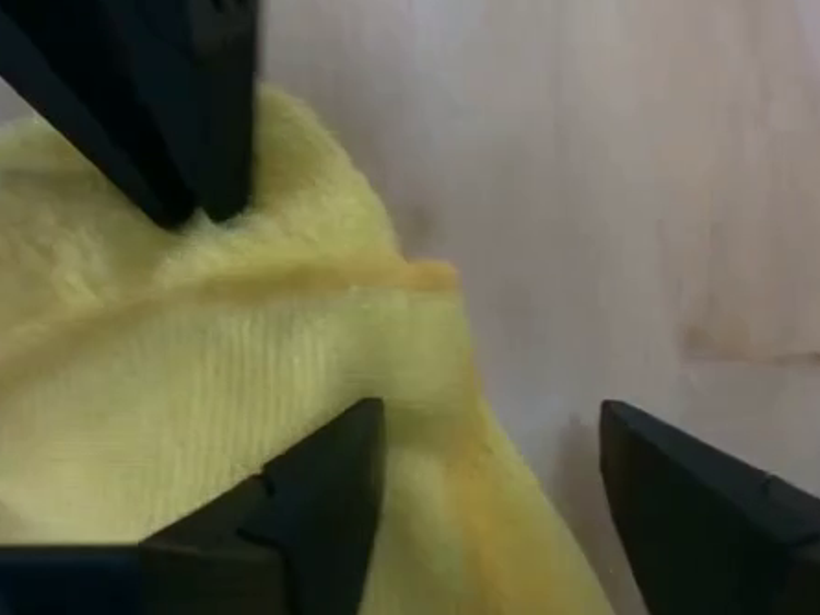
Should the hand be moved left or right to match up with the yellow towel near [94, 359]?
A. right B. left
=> B.
